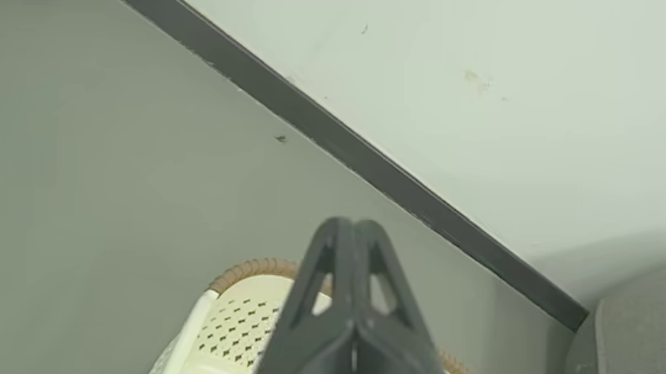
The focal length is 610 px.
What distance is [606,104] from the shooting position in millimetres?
634

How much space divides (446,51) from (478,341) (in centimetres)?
37.2

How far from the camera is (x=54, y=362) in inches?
18.54

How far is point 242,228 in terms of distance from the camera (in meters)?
0.64

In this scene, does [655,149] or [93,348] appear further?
[655,149]

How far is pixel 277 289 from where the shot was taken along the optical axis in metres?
0.46

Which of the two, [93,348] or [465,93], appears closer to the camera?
[93,348]

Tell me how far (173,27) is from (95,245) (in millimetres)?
297

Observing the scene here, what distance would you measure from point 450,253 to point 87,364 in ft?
1.64

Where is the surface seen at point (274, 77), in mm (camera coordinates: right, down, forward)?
(-67, -131, 728)

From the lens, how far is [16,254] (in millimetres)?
496

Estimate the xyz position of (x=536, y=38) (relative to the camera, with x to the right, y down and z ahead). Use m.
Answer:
(0.209, -0.150, 0.608)

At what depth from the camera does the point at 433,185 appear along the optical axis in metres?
0.78

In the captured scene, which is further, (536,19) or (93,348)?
(536,19)

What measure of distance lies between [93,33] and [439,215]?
0.47 metres

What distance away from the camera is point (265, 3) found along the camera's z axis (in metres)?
0.67

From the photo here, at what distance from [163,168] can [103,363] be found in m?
0.21

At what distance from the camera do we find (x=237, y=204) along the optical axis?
0.66 metres

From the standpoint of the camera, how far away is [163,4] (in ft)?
2.30

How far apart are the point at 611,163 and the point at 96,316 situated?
56.7 centimetres

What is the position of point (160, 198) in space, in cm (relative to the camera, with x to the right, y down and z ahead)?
(-17.1, 1.2, 60.5)
